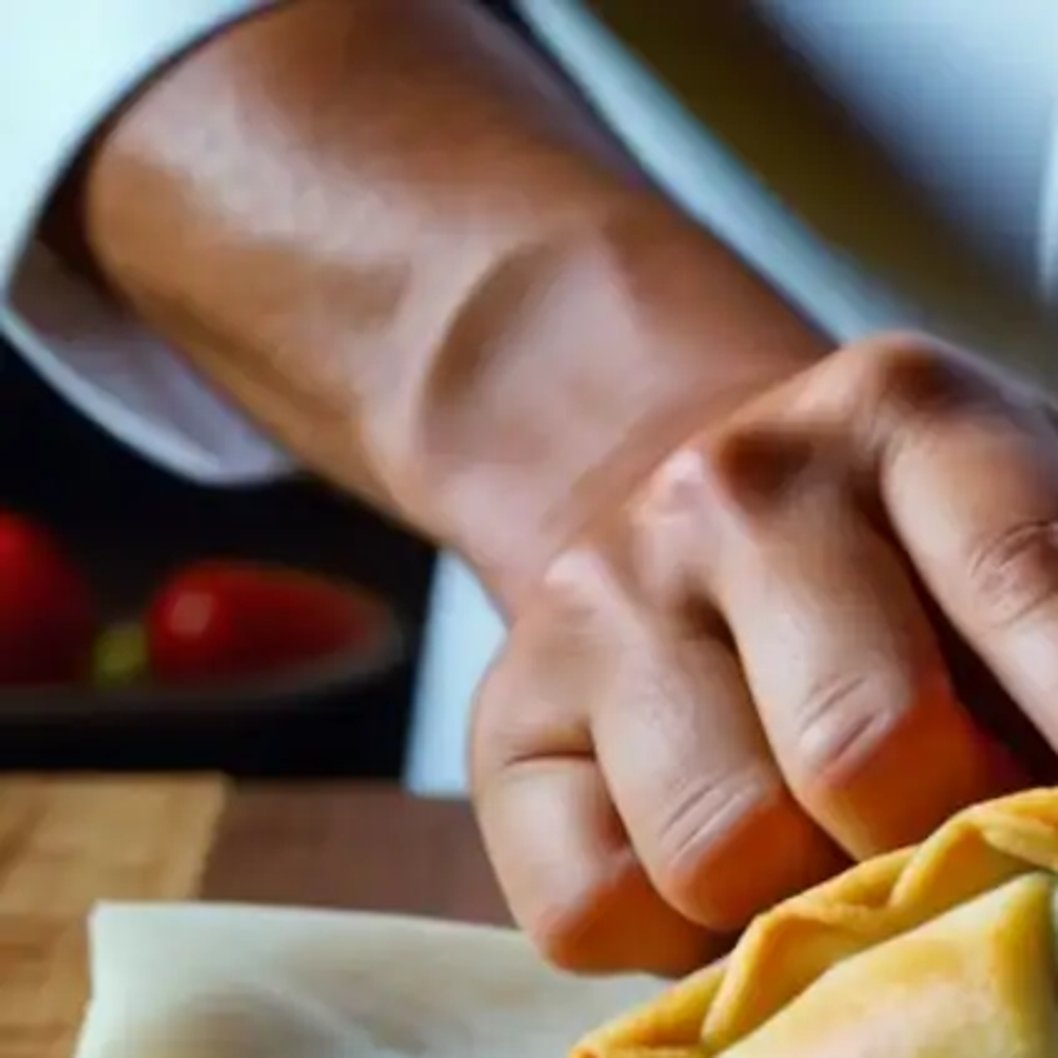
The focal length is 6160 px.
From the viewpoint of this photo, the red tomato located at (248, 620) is 1.29 m away.
